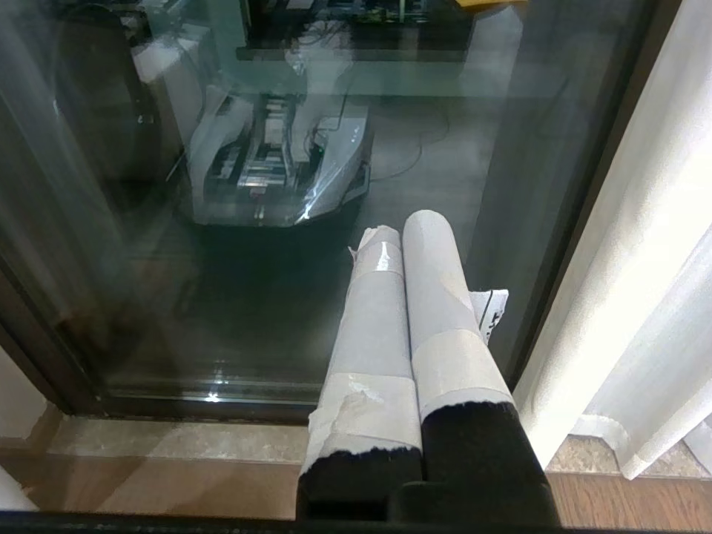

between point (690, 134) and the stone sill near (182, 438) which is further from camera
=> stone sill near (182, 438)
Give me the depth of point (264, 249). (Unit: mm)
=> 727
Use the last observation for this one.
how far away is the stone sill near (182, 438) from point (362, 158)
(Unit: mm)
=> 733
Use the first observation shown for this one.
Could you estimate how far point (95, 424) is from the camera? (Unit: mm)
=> 1029
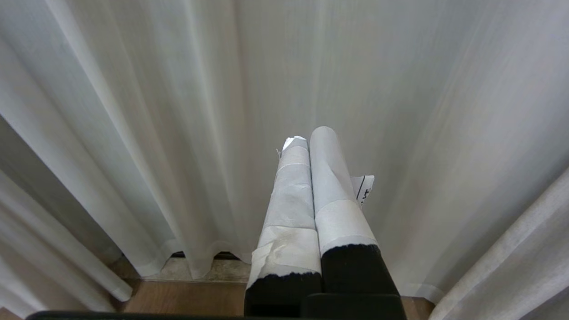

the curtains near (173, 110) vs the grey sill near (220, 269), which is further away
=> grey sill
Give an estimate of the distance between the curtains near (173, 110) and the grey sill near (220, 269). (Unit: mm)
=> 600
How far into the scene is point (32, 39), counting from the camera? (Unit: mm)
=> 500
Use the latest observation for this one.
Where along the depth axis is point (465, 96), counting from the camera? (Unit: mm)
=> 523
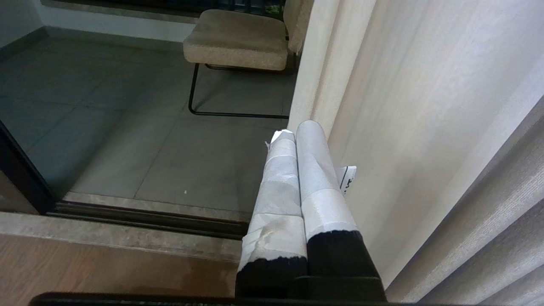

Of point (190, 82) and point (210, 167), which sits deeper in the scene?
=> point (190, 82)
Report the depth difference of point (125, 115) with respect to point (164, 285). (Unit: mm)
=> 633
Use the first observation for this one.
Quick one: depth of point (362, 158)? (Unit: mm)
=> 602
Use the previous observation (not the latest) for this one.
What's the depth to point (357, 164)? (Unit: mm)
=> 701
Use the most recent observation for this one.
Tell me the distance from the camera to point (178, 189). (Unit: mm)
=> 1222
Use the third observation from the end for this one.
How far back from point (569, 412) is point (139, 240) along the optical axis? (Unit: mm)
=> 179
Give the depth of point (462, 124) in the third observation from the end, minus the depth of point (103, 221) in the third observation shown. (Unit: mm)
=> -481
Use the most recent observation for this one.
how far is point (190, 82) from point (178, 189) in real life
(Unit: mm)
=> 866
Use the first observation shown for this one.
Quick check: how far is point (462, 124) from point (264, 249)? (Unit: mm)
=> 344
